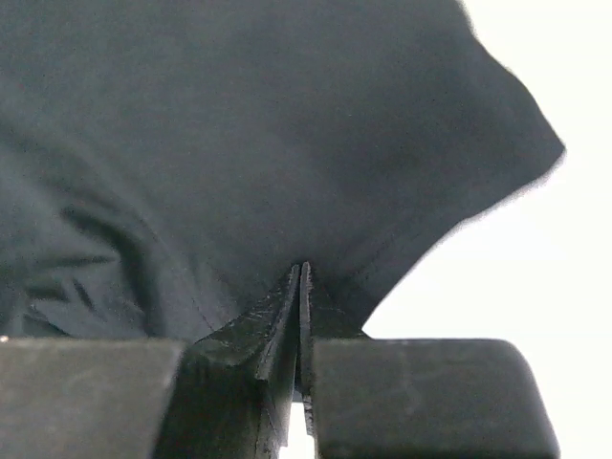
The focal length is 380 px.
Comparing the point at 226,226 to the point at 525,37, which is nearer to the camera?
the point at 525,37

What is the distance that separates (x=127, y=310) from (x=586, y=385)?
264 millimetres

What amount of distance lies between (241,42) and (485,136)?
9.3 centimetres

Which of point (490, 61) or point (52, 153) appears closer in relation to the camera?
point (490, 61)

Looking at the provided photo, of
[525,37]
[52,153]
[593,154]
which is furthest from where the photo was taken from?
[52,153]

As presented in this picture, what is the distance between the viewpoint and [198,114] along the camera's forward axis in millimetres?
143

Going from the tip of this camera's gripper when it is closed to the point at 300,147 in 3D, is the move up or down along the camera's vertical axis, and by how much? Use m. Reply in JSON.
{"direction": "up", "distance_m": 0.049}

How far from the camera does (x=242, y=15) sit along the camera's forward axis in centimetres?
12.4

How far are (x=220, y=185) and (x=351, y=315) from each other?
8.2 centimetres

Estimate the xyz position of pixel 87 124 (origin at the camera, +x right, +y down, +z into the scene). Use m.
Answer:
(-0.091, -0.041, 0.150)

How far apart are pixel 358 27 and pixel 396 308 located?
11.5cm

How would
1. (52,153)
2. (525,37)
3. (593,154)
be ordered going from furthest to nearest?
(52,153)
(593,154)
(525,37)

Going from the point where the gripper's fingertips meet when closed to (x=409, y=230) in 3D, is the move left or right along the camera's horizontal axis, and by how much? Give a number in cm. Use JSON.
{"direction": "right", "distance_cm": 4.6}

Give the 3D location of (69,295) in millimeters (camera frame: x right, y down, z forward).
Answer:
(-125, 35, 192)

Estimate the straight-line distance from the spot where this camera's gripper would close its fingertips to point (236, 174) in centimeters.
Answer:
4.8

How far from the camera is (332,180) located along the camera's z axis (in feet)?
0.49

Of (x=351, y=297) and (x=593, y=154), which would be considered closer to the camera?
(x=593, y=154)

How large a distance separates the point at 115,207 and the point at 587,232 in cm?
20.3

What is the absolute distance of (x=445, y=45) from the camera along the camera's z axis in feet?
0.41

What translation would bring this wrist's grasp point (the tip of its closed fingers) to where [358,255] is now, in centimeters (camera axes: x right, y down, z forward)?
(2.5, -0.6, 1.5)

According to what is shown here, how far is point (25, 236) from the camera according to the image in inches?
6.95

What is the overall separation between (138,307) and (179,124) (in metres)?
0.10

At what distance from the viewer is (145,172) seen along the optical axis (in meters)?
0.16

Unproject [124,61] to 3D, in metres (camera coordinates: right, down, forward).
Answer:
(-0.069, -0.061, 0.137)

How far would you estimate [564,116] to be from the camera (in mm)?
126

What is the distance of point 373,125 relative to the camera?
13.8 centimetres

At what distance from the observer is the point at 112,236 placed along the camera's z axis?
0.17 metres
